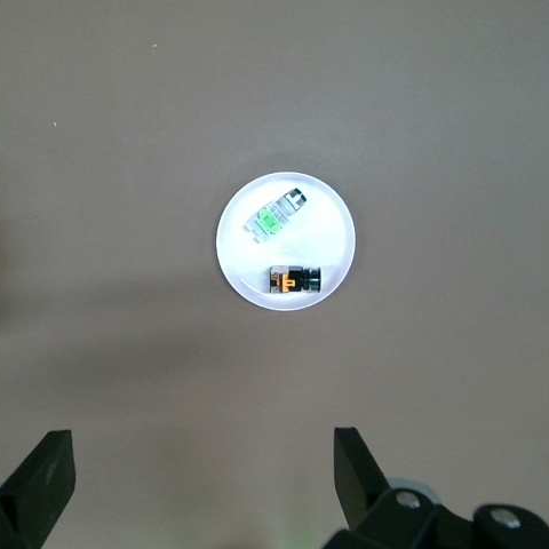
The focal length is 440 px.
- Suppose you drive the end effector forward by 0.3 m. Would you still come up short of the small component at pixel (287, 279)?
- yes
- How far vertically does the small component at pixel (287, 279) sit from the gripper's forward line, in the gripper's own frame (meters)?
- Shift 0.007 m up to line up.
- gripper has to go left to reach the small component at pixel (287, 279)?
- no
